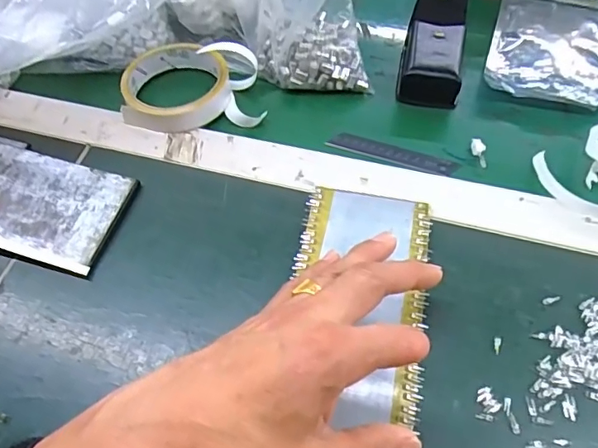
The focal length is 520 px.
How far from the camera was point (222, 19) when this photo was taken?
18.20 inches

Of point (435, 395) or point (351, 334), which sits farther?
point (435, 395)

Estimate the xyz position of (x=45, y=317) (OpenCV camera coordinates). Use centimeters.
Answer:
(-16.7, 6.2, 33.3)

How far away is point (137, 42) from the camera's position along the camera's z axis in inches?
18.37

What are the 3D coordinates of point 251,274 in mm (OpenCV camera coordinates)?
(-33, 34, 351)

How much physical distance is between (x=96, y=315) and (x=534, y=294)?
0.284m

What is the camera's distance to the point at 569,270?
0.352 meters

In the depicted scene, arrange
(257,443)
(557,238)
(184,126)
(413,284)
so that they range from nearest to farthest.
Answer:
(257,443) < (413,284) < (557,238) < (184,126)

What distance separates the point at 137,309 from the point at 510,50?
37.1cm

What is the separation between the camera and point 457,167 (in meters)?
0.409

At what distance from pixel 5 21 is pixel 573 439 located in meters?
0.443

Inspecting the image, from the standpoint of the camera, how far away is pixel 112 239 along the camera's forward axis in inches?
14.32

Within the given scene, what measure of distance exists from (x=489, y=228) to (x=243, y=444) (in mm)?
235

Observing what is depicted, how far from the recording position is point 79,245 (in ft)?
1.172

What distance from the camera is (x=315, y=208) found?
0.371m

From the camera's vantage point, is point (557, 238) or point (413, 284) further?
point (557, 238)

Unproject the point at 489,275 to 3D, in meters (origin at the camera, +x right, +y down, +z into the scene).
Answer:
(0.124, 0.034, 0.350)

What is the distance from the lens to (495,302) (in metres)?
0.340

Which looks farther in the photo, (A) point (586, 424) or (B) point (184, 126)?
(B) point (184, 126)

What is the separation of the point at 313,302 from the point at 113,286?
159 millimetres

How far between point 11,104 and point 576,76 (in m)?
0.482

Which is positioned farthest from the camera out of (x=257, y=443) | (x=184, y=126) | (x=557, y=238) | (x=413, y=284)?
(x=184, y=126)

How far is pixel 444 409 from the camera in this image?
0.302 metres
